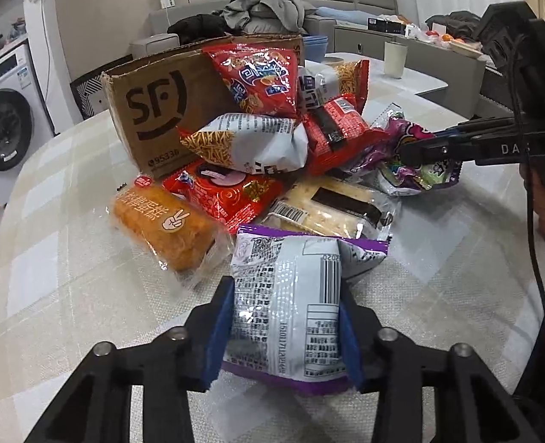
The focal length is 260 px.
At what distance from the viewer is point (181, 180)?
0.662 ft

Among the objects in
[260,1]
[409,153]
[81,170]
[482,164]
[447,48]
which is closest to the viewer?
[482,164]

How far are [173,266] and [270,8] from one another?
2498mm

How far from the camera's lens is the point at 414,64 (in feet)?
4.20

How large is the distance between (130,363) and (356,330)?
0.246 feet

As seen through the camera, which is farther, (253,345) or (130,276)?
(130,276)

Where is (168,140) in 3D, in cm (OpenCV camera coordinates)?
(-9.4, -7.2, 21.6)

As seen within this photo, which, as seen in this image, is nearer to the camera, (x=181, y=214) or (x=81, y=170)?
(x=181, y=214)

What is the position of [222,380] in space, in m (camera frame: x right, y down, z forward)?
(-0.026, 0.081, 0.115)

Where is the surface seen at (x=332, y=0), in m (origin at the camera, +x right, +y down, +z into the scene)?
(0.774, -2.972, 2.539)

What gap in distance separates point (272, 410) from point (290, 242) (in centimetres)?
8.4

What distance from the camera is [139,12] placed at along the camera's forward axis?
5.982 feet

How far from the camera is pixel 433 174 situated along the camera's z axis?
17.0cm

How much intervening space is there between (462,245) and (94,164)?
41.5cm

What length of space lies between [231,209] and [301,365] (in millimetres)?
117

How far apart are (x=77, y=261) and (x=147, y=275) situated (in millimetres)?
79

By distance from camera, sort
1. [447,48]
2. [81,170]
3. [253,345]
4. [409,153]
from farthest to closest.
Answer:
1. [447,48]
2. [81,170]
3. [409,153]
4. [253,345]

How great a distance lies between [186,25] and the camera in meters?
1.29

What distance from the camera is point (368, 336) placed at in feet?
0.25

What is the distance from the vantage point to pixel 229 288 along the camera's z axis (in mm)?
107

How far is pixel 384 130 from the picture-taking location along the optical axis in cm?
17.6

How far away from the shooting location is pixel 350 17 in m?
2.21

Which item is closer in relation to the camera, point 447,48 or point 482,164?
point 482,164
